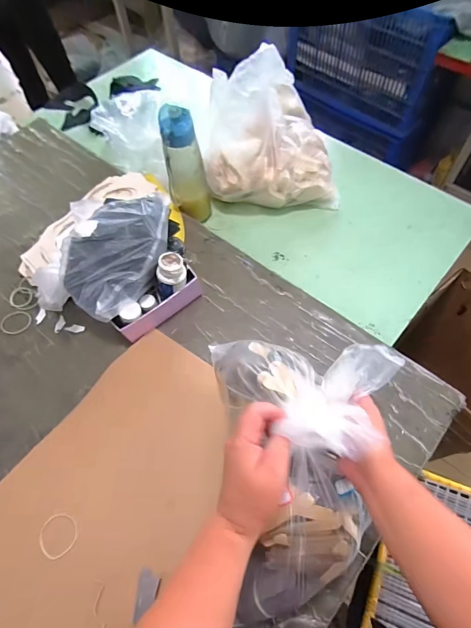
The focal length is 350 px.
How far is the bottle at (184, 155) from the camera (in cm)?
71.9
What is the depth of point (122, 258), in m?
0.54
